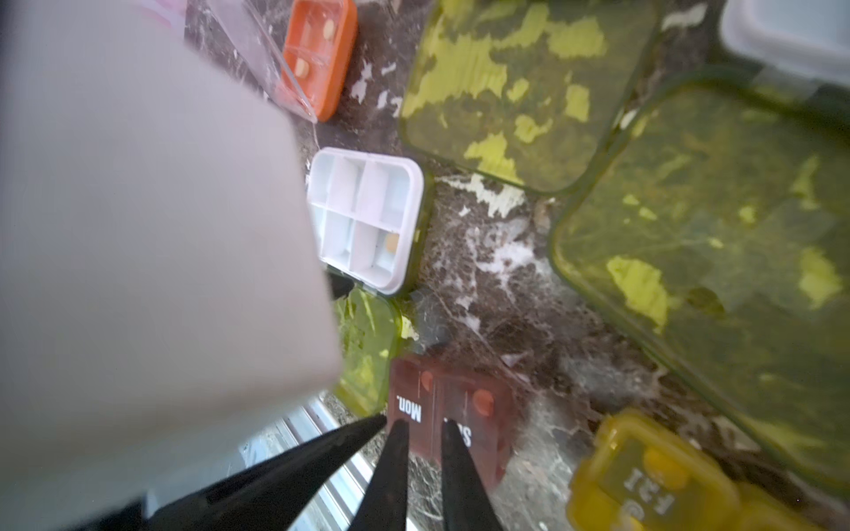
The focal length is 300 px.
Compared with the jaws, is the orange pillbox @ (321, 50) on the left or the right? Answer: Horizontally, the orange pillbox @ (321, 50) is offset from the gripper to the left.
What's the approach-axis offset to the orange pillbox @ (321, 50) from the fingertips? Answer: Ignoring sideways offset, the orange pillbox @ (321, 50) is ahead of the fingertips along the approach axis by 16.3 centimeters.
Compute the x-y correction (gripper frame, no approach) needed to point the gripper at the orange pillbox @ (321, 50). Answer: The alignment correction needed for the orange pillbox @ (321, 50) in gripper coordinates is 6.6 centimeters left and 11.8 centimeters up.
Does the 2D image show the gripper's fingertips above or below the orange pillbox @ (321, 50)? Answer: In the 2D image, the gripper's fingertips are below the orange pillbox @ (321, 50).
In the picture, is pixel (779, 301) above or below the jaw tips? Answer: In the picture, pixel (779, 301) is above the jaw tips.
